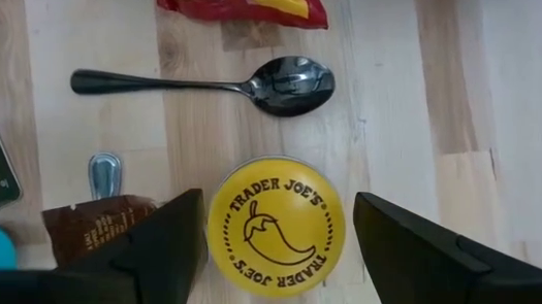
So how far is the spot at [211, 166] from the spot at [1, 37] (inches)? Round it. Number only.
7
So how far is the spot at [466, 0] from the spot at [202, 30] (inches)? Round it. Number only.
7
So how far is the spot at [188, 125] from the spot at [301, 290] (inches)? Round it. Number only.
6
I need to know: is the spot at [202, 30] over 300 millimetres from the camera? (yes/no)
No.
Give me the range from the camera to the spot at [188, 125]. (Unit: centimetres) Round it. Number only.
22
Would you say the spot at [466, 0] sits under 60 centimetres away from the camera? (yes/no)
Yes.
